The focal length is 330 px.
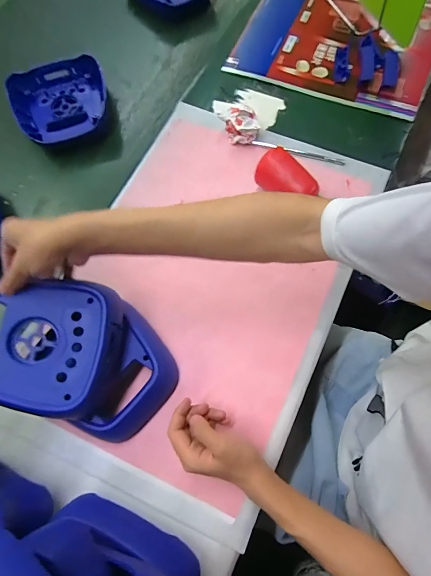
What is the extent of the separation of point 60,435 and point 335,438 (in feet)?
1.42

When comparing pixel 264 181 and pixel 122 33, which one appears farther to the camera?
pixel 122 33

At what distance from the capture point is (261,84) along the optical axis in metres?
0.66

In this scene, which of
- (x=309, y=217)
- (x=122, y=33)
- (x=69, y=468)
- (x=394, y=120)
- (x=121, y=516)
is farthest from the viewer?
(x=122, y=33)

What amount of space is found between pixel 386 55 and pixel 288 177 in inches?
15.60

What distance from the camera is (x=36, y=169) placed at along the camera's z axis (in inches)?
25.89

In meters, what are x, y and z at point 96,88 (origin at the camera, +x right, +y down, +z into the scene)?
(-0.218, -0.375, 0.707)

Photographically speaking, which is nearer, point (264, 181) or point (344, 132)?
point (264, 181)

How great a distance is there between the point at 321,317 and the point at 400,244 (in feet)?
0.74

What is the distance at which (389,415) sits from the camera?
42.5 centimetres

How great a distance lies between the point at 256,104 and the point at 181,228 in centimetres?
41.6

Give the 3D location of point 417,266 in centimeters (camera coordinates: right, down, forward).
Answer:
(16.8, -1.6, 25.6)

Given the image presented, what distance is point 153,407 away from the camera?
453 mm

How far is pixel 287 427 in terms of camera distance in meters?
0.42

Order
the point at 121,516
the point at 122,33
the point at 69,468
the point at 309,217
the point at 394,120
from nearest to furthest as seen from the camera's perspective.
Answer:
1. the point at 309,217
2. the point at 121,516
3. the point at 69,468
4. the point at 394,120
5. the point at 122,33

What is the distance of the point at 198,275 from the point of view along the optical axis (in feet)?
1.65

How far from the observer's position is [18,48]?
957 mm

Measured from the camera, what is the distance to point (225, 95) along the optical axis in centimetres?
66.1

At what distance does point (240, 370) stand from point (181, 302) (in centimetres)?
13.3

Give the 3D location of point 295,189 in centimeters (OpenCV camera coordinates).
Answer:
(12.6, -14.6, 50.8)

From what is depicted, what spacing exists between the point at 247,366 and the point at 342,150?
413mm

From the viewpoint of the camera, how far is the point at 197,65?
695 mm

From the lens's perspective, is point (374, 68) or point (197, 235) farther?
point (374, 68)
